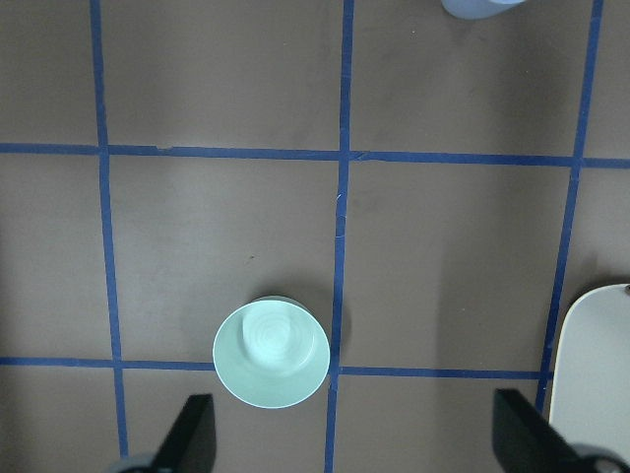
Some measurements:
Query: How long is a straight line from the fingertips to the mint-green bowl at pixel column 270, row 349? Tell me briefly.
Result: roughly 365 millimeters
